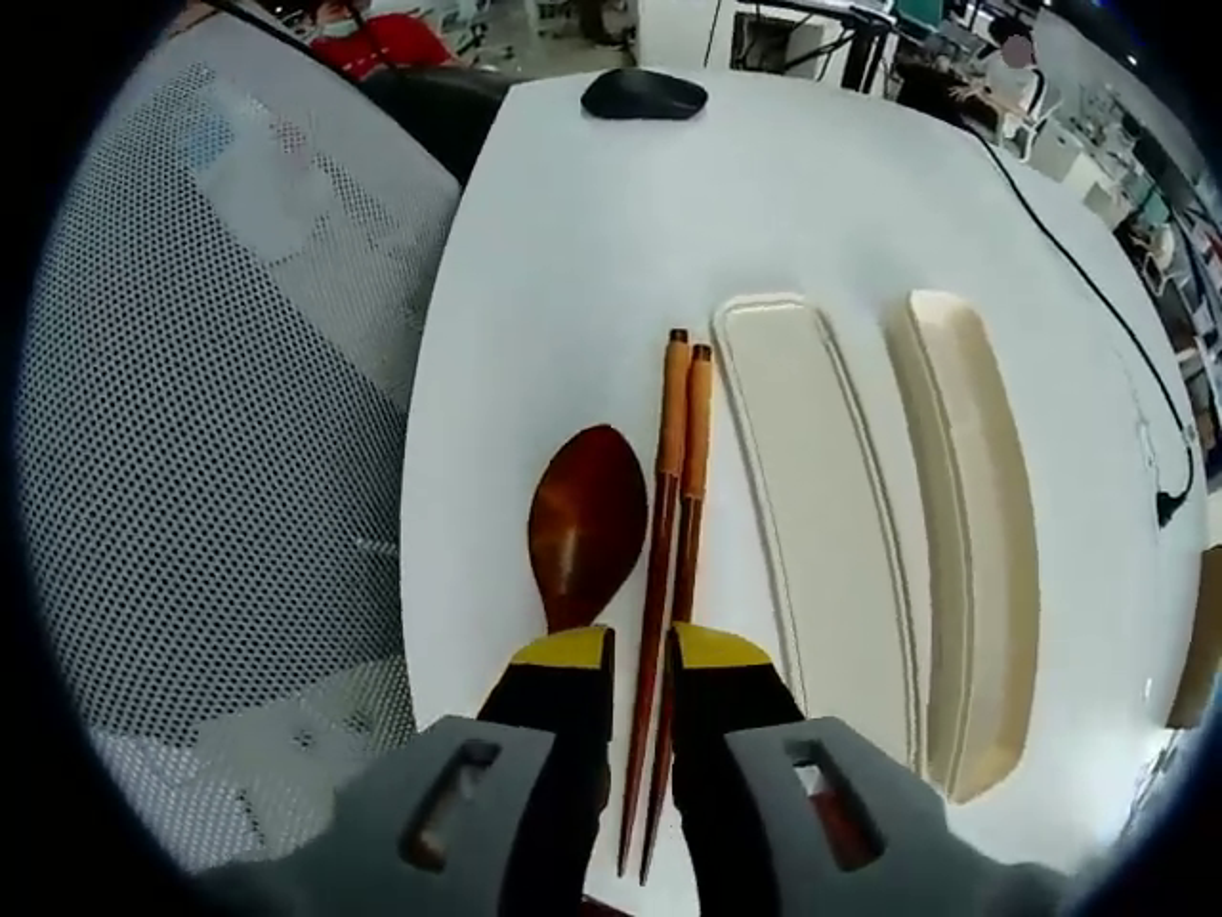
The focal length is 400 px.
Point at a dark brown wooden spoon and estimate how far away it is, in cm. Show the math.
Position in the image: (587, 524)
Opposite edges: (529, 529), (646, 529)
Span in the image = 646 - 529 = 117 px
True span ≈ 4.0 cm
Distance from the camera = focal length × true span / span in the image = 400 × 4.0 / 117 = 13.7 cm
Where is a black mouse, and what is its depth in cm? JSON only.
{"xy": [638, 104], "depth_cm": 22.5}
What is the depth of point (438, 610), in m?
0.14
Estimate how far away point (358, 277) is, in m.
0.16
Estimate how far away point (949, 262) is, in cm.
18.1
